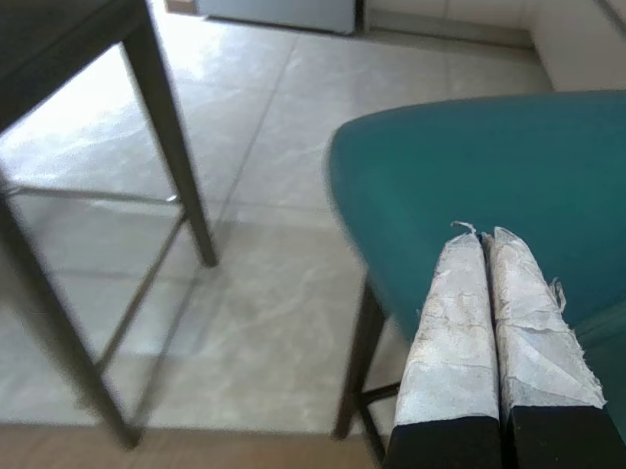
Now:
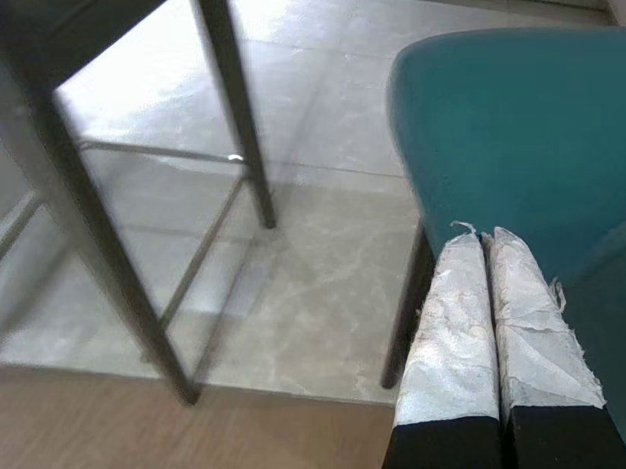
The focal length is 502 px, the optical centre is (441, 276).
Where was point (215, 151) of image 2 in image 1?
[154, 193]
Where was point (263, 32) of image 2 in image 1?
[200, 73]
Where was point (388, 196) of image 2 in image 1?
[330, 230]
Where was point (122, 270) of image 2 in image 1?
[55, 316]
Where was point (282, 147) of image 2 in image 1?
[222, 187]
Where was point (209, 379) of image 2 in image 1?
[149, 421]
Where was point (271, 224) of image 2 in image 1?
[212, 263]
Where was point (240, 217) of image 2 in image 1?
[179, 257]
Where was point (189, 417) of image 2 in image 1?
[129, 462]
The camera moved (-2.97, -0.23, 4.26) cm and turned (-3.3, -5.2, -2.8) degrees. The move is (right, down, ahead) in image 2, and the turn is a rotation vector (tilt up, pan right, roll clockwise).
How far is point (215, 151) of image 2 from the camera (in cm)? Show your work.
Match in image 1: (154, 193)
Lens distortion: small
With the camera's turn undone = (154, 193) rotated by (3.3, 5.2, 2.8) degrees = (214, 155)
Parallax in y = 155 − 151 = 4 px, too small to triangulate
Depth ≈ 124.4 cm
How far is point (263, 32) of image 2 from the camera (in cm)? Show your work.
Match in image 1: (200, 73)
Lens distortion: small
With the camera's turn undone = (200, 73) rotated by (3.3, 5.2, 2.8) degrees = (259, 37)
Parallax in y = 37 − 32 = 5 px, too small to triangulate
Depth ≈ 165.0 cm
